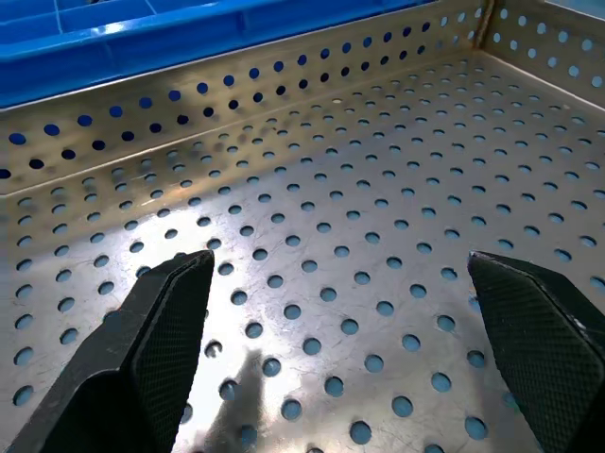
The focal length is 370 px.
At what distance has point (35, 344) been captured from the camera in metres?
0.132

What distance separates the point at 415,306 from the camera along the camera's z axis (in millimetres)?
136

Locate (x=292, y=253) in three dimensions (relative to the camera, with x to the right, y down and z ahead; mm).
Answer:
(-1, 11, 155)

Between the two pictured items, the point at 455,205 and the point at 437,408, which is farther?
the point at 455,205

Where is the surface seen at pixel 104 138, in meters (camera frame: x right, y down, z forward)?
(-0.098, -0.046, 0.193)

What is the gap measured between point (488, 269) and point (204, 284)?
0.071m

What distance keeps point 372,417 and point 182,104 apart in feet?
0.572

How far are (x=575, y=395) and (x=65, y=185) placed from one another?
0.696 ft

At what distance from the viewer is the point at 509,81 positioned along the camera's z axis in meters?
0.240

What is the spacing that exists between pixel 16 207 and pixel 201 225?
0.091m

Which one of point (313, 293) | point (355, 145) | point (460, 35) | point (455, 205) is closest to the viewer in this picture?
point (313, 293)

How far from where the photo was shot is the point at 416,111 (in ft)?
0.722

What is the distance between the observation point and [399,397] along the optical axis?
117 mm

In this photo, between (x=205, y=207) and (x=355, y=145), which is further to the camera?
(x=355, y=145)

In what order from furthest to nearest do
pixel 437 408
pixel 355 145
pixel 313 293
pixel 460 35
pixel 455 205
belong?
pixel 460 35, pixel 355 145, pixel 455 205, pixel 313 293, pixel 437 408

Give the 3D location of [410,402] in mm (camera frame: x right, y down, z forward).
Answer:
(36, 54, 115)

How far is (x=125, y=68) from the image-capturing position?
0.182 m

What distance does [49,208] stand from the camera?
0.583ft

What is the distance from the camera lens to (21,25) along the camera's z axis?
239 mm

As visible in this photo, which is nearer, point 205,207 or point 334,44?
point 205,207

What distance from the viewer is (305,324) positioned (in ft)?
0.438

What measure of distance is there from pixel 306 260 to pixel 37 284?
10.9 cm

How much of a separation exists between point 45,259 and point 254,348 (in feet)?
0.330
